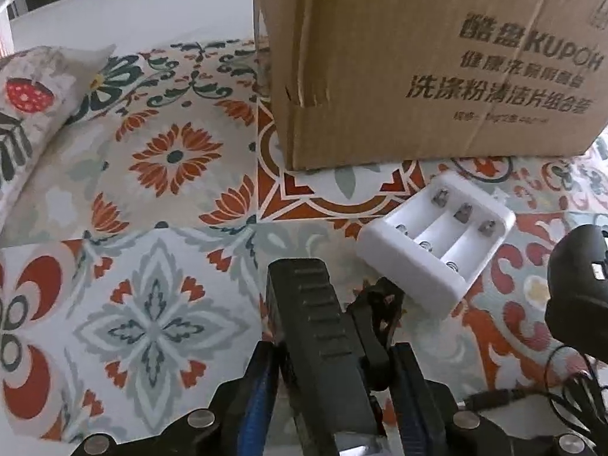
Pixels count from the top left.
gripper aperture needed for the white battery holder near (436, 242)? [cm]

Close to 4.4 cm.

